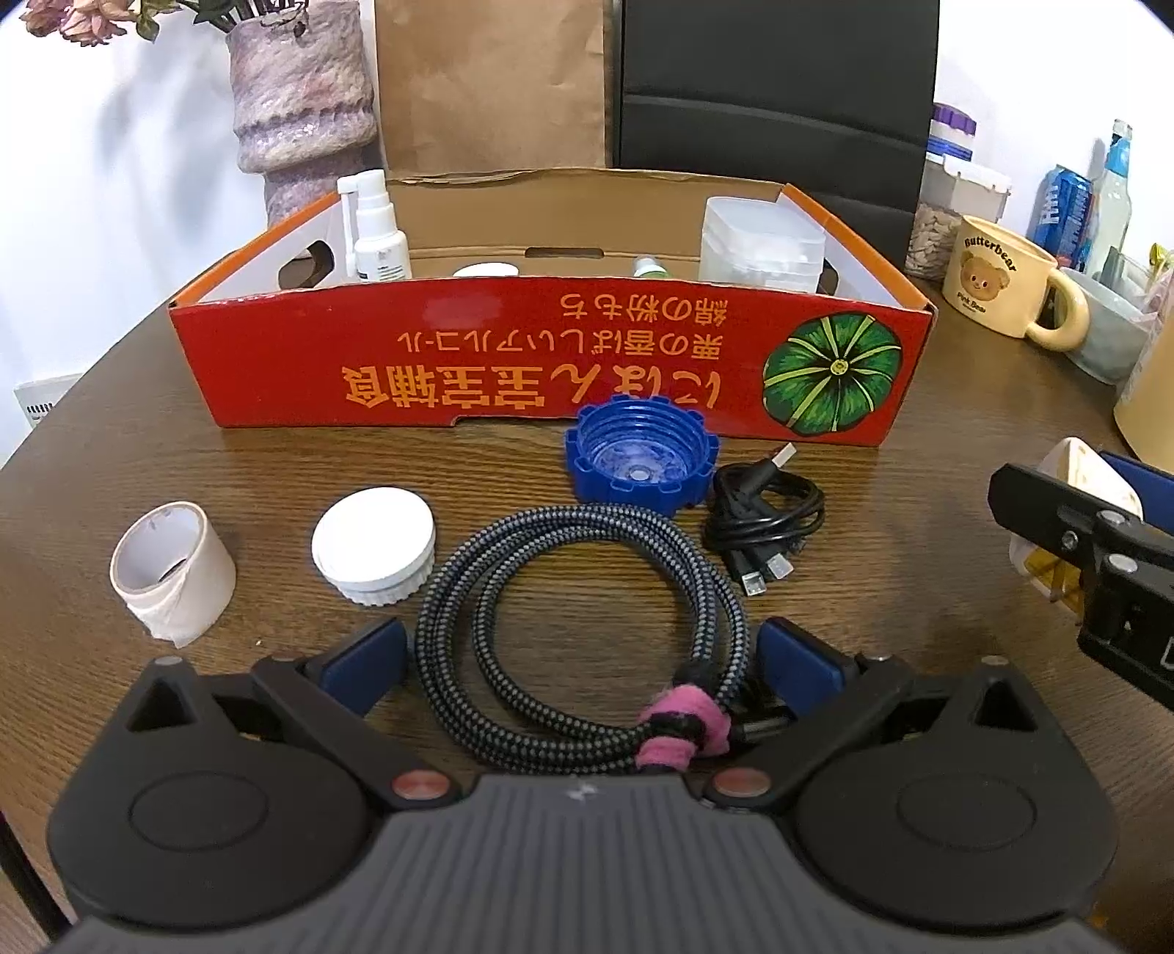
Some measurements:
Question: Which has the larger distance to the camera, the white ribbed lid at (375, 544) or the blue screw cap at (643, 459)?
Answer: The blue screw cap

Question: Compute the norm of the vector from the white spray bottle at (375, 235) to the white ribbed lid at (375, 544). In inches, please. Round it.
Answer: Approx. 7 inches

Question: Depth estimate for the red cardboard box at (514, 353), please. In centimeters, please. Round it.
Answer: Approx. 20 centimeters

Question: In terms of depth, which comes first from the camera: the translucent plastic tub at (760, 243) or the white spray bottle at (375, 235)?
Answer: The translucent plastic tub

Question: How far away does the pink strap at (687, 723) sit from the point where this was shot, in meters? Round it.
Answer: Approx. 0.11 meters

